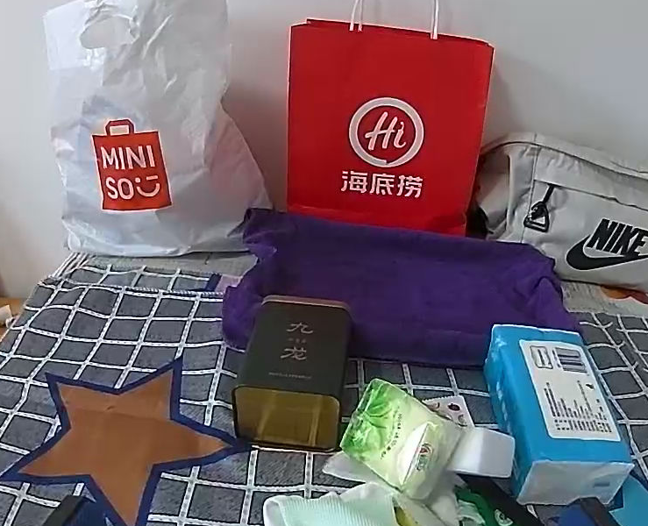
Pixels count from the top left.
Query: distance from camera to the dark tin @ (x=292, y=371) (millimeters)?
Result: 386
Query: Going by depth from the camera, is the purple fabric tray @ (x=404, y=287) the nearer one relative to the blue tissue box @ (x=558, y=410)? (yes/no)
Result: No
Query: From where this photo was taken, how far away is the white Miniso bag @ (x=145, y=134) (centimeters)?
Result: 52.7
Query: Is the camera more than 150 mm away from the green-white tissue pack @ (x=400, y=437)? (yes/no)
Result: Yes
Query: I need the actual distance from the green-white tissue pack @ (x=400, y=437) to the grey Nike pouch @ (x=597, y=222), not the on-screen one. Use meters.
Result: 0.454
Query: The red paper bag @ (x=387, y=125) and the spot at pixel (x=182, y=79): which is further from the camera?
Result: red paper bag @ (x=387, y=125)
